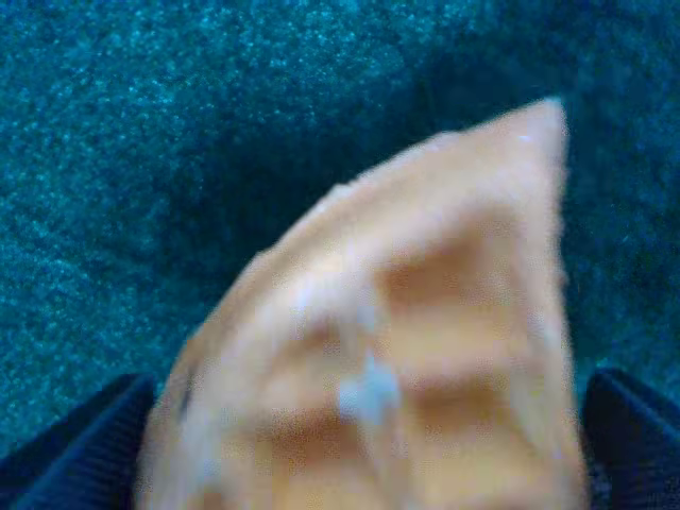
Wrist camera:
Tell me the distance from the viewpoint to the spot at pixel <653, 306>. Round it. 17 cm
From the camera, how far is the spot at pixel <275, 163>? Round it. 16 cm
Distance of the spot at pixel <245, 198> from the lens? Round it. 16 cm
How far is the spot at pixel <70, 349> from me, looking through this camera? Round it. 16 cm
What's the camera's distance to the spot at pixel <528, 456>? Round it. 9 cm
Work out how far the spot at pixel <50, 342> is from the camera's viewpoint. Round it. 16 cm
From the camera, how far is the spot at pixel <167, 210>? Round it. 16 cm
